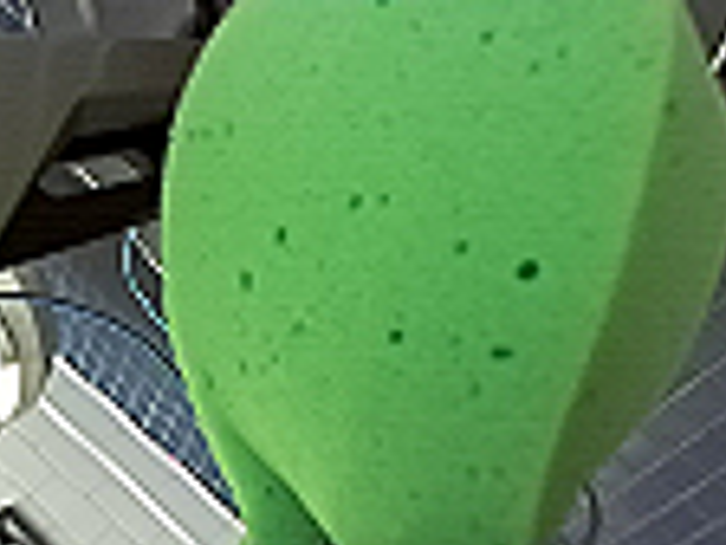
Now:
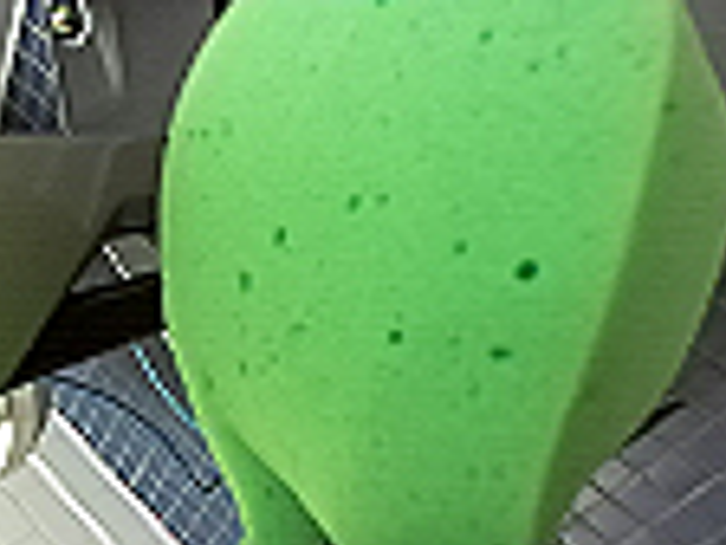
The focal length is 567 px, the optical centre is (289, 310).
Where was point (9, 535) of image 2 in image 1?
[31, 477]
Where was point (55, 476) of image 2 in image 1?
[65, 419]
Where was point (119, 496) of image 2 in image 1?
[133, 437]
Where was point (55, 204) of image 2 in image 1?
[14, 96]
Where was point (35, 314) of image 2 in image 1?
[5, 199]
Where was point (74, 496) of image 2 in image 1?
[88, 438]
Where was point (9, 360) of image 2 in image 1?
out of view
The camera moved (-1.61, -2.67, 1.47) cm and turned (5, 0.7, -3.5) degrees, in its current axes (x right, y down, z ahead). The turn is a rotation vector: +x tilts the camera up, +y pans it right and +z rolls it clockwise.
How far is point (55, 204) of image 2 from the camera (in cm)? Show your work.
Same point in image 1: (14, 96)
Lens distortion: small
With the camera's turn undone = (14, 96) rotated by (-5, -0.7, 3.5) degrees = (26, 134)
Disparity in y = 134 - 204 = -70 px
Pixels from centre = 134 - 310 = -176 px
Depth = (focal length × move down - pixels from centre × move ahead) / disparity = (567 × (-2.67) - (-176) × 1.47) / (-70) = (-1513.89 - (-258.72)) / (-70) = -1255.17 / (-70) = 17.9 cm
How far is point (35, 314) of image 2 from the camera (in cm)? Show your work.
Same point in image 1: (5, 199)
Lens distortion: small
With the camera's turn undone = (5, 199) rotated by (-5, -0.7, 3.5) degrees = (6, 232)
Disparity in y = 232 - 314 = -82 px
Pixels from centre = 232 - 310 = -78 px
Depth = (focal length × move down - pixels from centre × move ahead) / disparity = (567 × (-2.67) - (-78) × 1.47) / (-82) = (-1513.89 - (-114.66)) / (-82) = -1399.23 / (-82) = 17.1 cm
